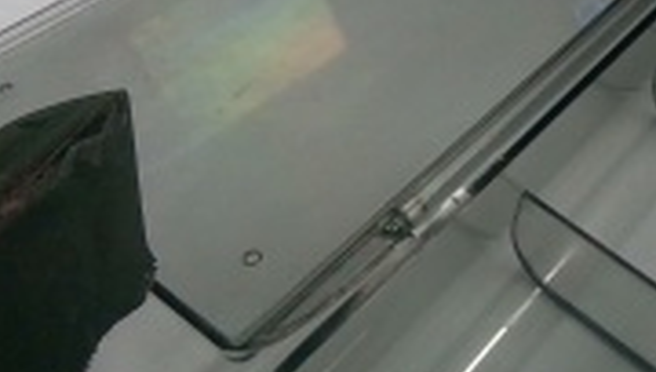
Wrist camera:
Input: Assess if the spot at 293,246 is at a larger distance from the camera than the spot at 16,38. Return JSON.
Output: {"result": false}
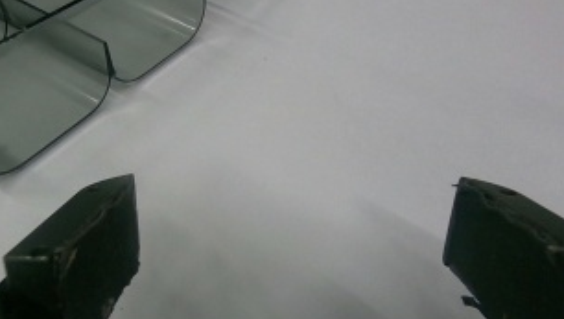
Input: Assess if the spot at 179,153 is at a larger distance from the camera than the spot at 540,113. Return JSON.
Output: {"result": false}
